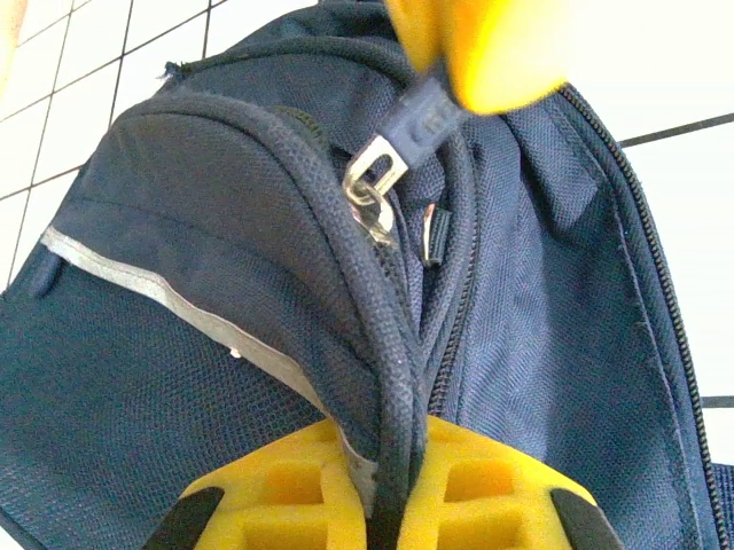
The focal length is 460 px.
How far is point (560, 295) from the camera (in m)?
0.17
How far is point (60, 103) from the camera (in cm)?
41.5
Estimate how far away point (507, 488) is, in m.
0.07
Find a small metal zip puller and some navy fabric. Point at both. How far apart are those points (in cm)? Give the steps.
Small metal zip puller: at (427, 114), depth ≈ 7.2 cm
Navy fabric: at (208, 189), depth ≈ 10.9 cm
Difference across the image ≈ 4.8 cm
Depth difference = 10.9 − 7.2 = 3.7 cm
Total distance = √(difference across the image² + depth difference²) = √(4.8² + 3.7²) = 6.1 cm
